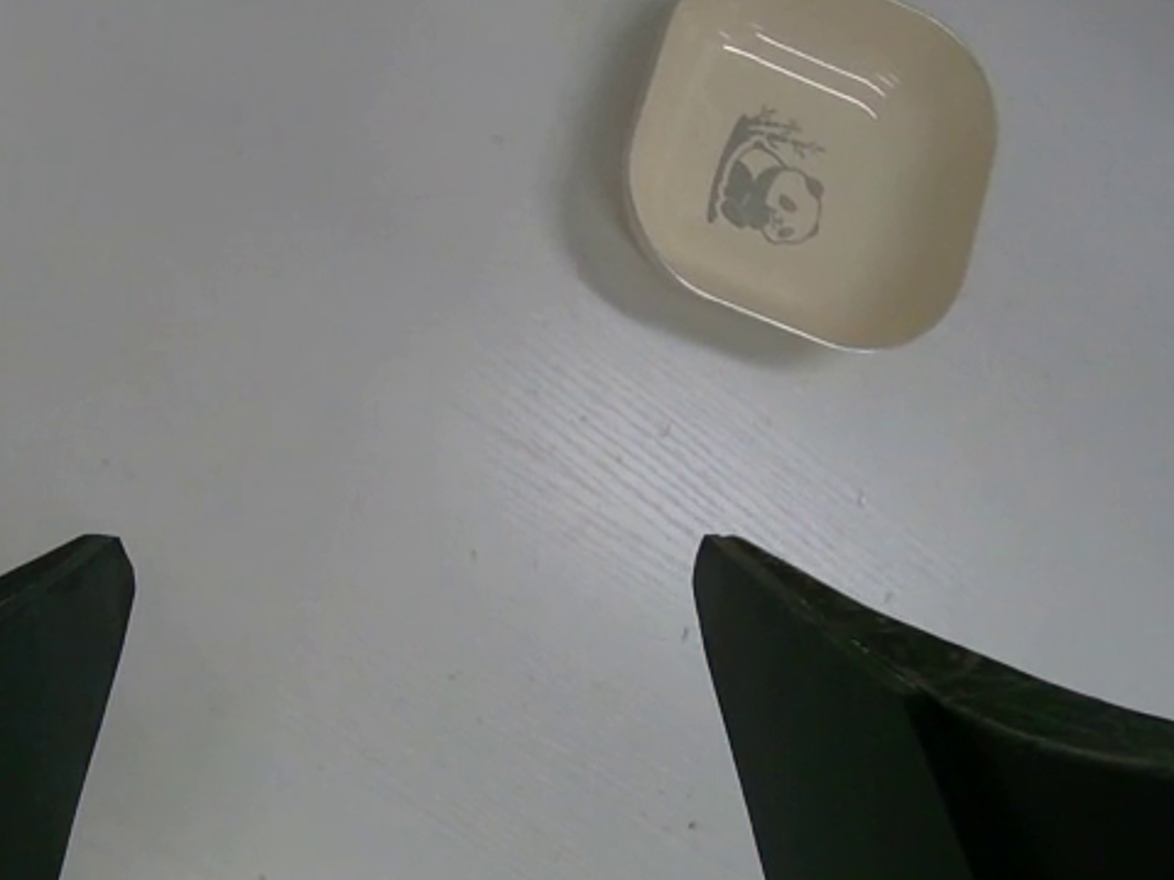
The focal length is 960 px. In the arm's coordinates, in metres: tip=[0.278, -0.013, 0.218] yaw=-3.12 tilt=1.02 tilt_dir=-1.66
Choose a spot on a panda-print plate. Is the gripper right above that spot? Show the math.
Panda-print plate: pixel (812, 155)
Going straight down, the gripper lands at: (333, 567)
Error right in the picture ≈ 0.196 m
Error up in the picture ≈ 0.168 m
Picture right, in the arm's axes = (cos(yaw), sin(yaw)) = (cos(-3.12), sin(-3.12)) = (-1.000, -0.022)
Picture up, in the arm's axes = (-sin(yaw), cos(yaw)) = (0.022, -1.000)
Move = error right × picture right + error up × picture up = 0.196 × (-1.000, -0.022) + 0.168 × (0.022, -1.000) = (-0.192, -0.172) m
Target = tip + move = (0.278, -0.013) + (-0.192, -0.172) = (0.086, -0.185) m
Length of the move = √((-0.192)² + (-0.172)²) = 0.258 m
Lined up (within 0.02 m)? 0.258 ≥ 0.02, so no
